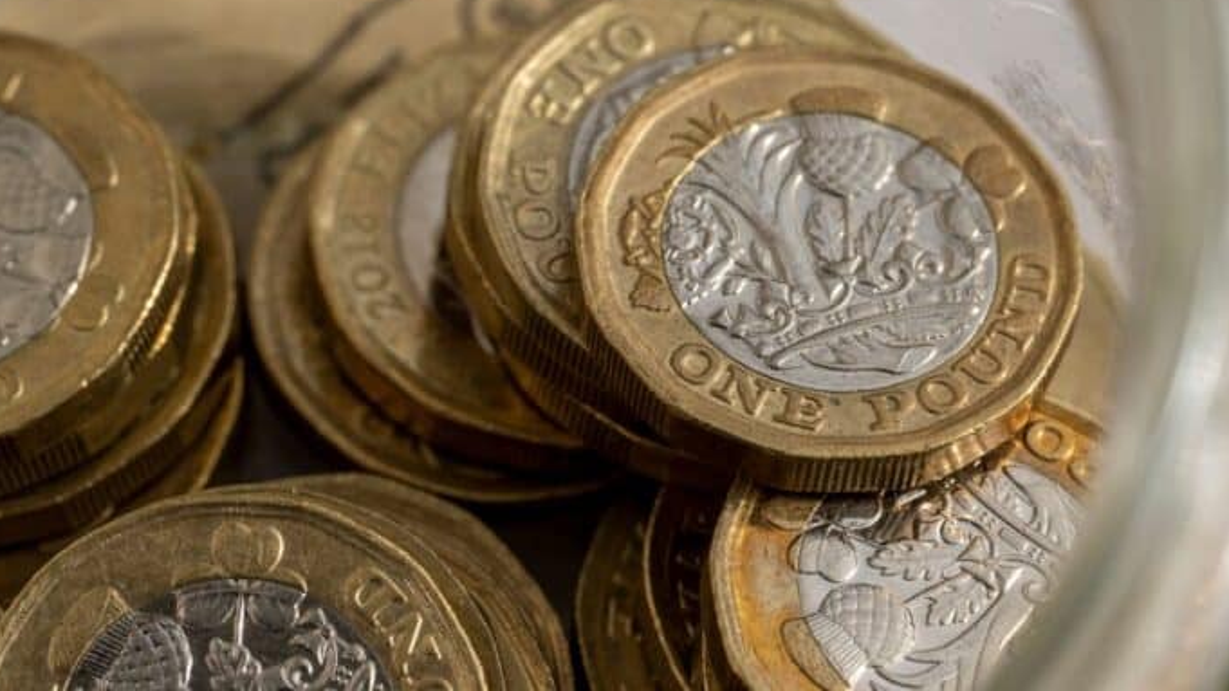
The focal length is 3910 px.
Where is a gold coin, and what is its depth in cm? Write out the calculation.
Position in the image: (831, 266)
Edge pixels: (589, 195), (1065, 338)
Size in the image = √((1065 − 589)² + (338 − 195)²) = 497 px
Actual size ≈ 2.3 cm
Distance = focal length × actual size ÷ size in the image = 3910 × 2.3 ÷ 497 = 18.1 cm
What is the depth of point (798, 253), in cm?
18.2
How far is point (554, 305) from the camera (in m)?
0.183
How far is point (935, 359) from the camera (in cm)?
17.8
